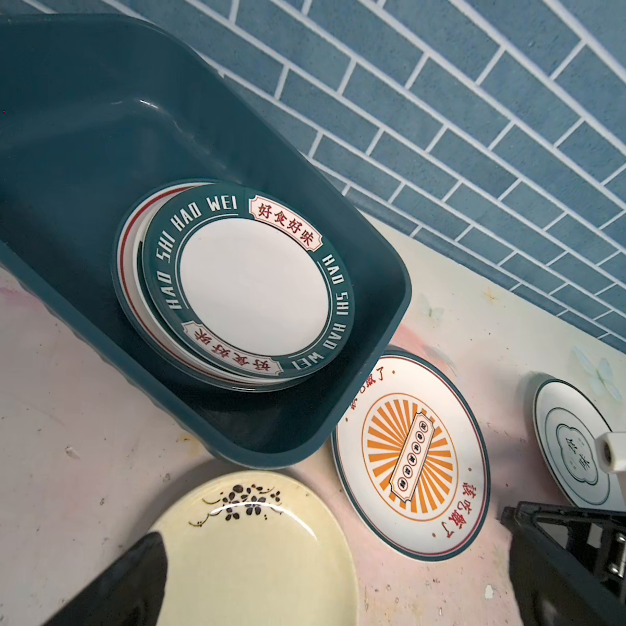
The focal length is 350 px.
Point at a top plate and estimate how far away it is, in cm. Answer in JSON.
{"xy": [247, 283], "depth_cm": 31.9}
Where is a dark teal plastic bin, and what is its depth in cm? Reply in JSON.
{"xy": [35, 118], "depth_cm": 29.6}
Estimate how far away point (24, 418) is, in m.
0.217
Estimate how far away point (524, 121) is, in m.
0.404
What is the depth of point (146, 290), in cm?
25.0
